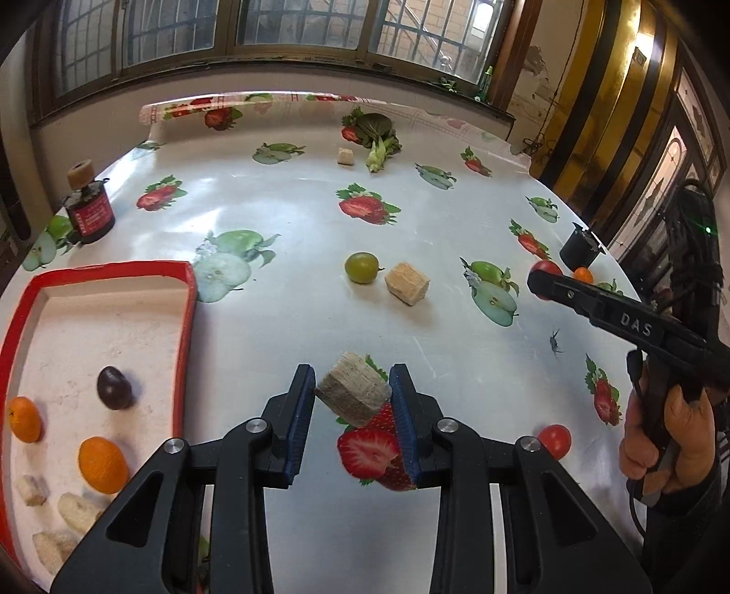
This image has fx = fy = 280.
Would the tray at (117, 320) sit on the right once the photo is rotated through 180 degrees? Yes
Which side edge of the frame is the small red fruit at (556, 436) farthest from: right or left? Left
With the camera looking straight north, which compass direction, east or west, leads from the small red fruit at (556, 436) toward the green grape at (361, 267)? West
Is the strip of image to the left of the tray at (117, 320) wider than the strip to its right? No
